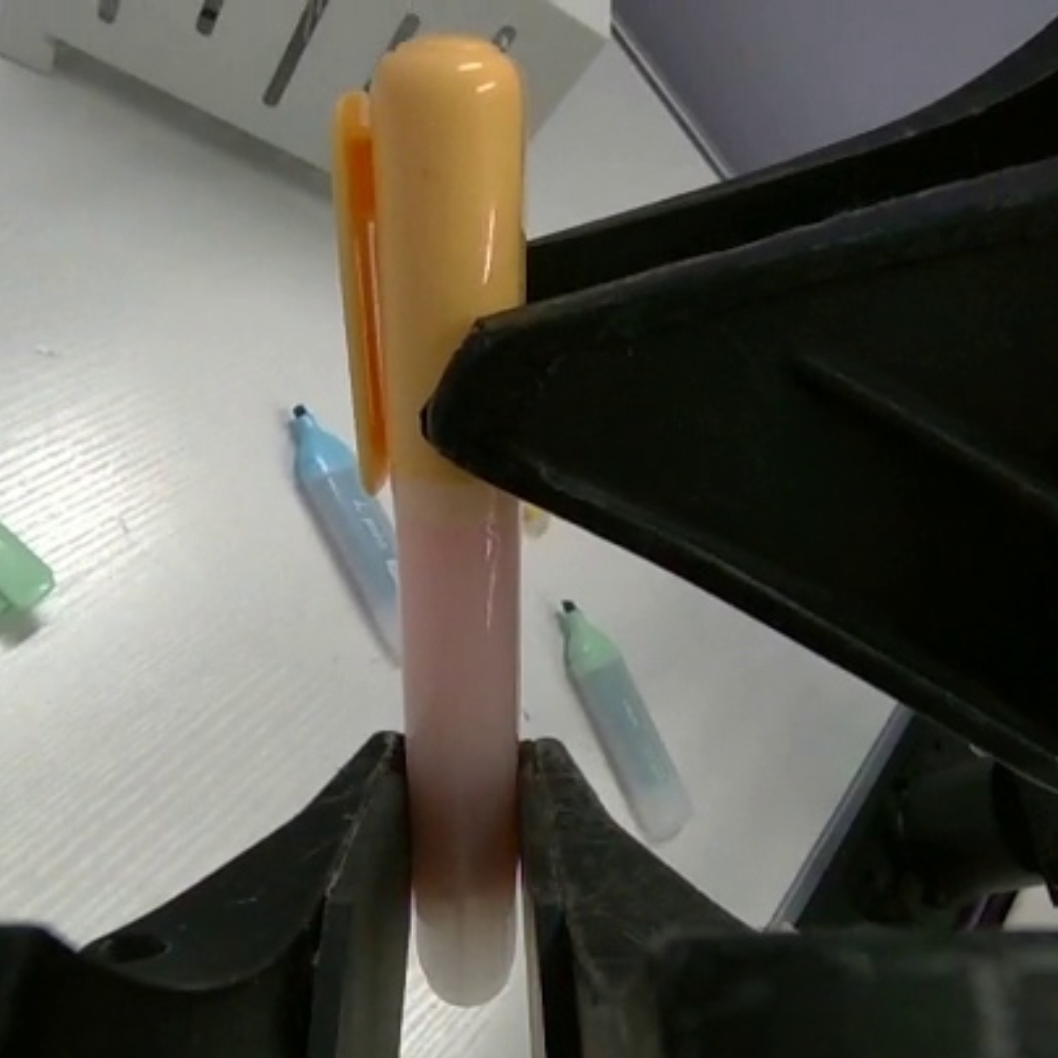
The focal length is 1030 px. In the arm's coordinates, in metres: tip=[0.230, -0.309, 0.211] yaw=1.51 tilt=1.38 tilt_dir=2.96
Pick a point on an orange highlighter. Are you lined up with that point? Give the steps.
Orange highlighter: pixel (428, 145)
Going straight down, the gripper lands at: (467, 754)
Offset right in the picture ≈ -0.041 m
Offset up in the picture ≈ 0.031 m
Picture right, in the arm's axes = (cos(yaw), sin(yaw)) = (cos(1.51), sin(1.51)) = (0.061, 0.998)
Picture up, in the arm's axes = (-sin(yaw), cos(yaw)) = (-0.998, 0.061)
Move = offset right × picture right + offset up × picture up = -0.041 × (0.061, 0.998) + 0.031 × (-0.998, 0.061) = (-0.033, -0.039) m
New position = tip + move = (0.230, -0.309) + (-0.033, -0.039) = (0.197, -0.348) m
Length of the move = √((-0.033)² + (-0.039)²) = 0.051 m
Lined up (within 0.02 m)? 0.051 ≥ 0.02, so no
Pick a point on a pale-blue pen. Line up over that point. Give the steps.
Pale-blue pen: pixel (352, 517)
Going straight down, the gripper lands at: (467, 754)
Offset right in the picture ≈ 0.049 m (measured in the arm's xy plane; from this camera angle, the point appears left of the landing spot)
Offset up in the picture ≈ 0.156 m
Picture right, in the arm's axes = (cos(yaw), sin(yaw)) = (cos(1.51), sin(1.51)) = (0.061, 0.998)
Picture up, in the arm's axes = (-sin(yaw), cos(yaw)) = (-0.998, 0.061)
Move = offset right × picture right + offset up × picture up = 0.049 × (0.061, 0.998) + 0.156 × (-0.998, 0.061) = (-0.153, 0.058) m
New position = tip + move = (0.230, -0.309) + (-0.153, 0.058) = (0.077, -0.251) m
Length of the move = √((-0.153)² + 0.058²) = 0.164 m
Lined up already (within 0.02 m)? 0.164 ≥ 0.02, so no
